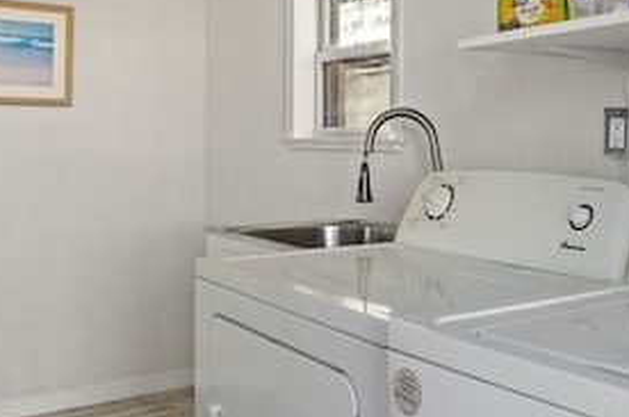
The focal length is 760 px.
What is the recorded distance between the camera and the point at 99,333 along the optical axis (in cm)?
381

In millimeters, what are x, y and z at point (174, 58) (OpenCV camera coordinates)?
(-706, -776, 3919)

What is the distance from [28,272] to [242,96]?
49.6 inches

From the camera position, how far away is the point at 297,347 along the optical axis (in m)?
1.36

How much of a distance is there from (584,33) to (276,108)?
198 cm

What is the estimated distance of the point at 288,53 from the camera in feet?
10.6

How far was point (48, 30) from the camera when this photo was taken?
3.59 metres

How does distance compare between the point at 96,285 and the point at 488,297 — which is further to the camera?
the point at 96,285

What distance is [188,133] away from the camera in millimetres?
3978

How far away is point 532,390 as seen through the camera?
0.87 m

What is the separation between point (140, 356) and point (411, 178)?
1979 millimetres

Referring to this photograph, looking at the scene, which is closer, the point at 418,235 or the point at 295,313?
the point at 295,313

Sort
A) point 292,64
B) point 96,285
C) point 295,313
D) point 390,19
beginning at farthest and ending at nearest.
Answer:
point 96,285 → point 292,64 → point 390,19 → point 295,313

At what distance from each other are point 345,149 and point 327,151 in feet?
0.41

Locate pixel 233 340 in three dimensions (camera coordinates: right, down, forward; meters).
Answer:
(-0.16, 0.27, 1.60)

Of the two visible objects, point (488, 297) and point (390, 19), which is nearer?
point (488, 297)

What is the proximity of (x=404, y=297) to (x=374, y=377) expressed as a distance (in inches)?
7.0

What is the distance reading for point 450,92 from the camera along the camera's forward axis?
236 cm

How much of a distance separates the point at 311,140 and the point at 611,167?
4.81 ft

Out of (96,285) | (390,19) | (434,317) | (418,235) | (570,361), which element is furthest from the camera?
(96,285)

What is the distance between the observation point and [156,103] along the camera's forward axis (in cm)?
389

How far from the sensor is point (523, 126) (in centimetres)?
211

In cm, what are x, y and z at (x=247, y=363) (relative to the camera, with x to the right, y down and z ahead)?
(-13, 30, 154)
